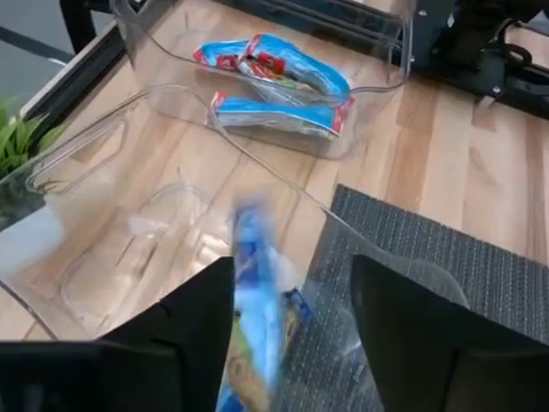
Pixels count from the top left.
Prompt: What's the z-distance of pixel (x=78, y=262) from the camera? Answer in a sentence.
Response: From where the picture was taken, pixel (x=78, y=262) is about 292 mm away.

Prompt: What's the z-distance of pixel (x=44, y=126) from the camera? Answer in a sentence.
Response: From where the picture was taken, pixel (x=44, y=126) is about 348 mm away.

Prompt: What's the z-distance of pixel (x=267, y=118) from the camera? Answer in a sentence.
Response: From where the picture was taken, pixel (x=267, y=118) is about 364 mm away.

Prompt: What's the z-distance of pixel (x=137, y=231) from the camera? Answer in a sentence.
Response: From where the picture was taken, pixel (x=137, y=231) is about 315 mm away.

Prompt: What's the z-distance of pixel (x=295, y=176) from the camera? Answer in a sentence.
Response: From where the picture was taken, pixel (x=295, y=176) is about 370 mm away.

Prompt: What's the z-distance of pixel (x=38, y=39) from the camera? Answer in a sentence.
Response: From where the picture was taken, pixel (x=38, y=39) is about 1575 mm away.

